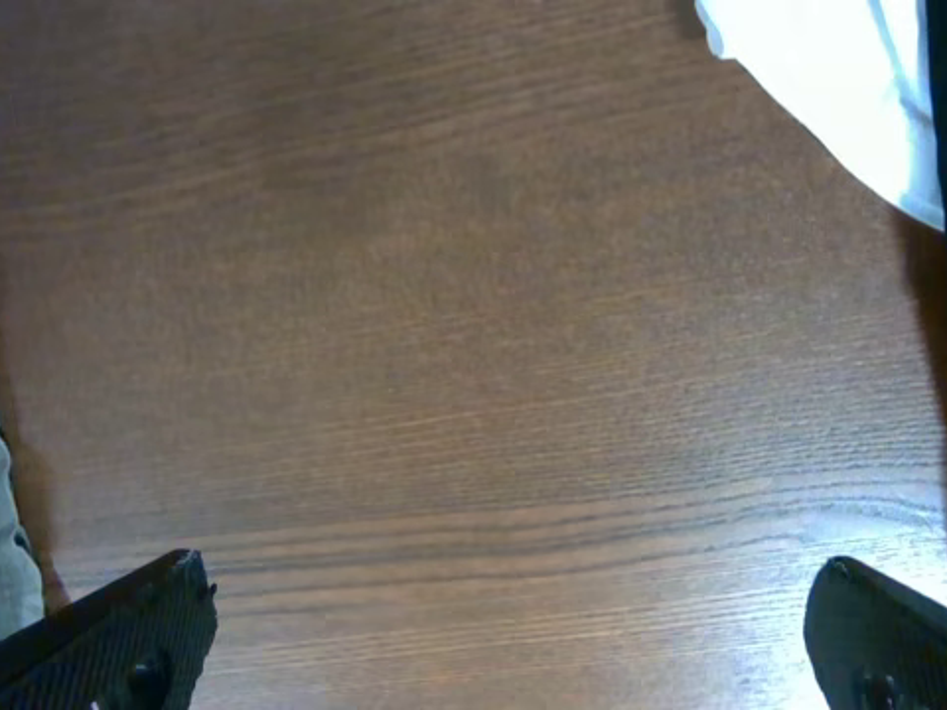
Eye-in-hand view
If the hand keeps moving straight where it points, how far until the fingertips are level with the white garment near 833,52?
18.0 centimetres
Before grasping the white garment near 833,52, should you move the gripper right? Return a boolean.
true
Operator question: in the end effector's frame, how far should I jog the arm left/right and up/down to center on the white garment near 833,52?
right: 11.5 centimetres, up: 7.5 centimetres
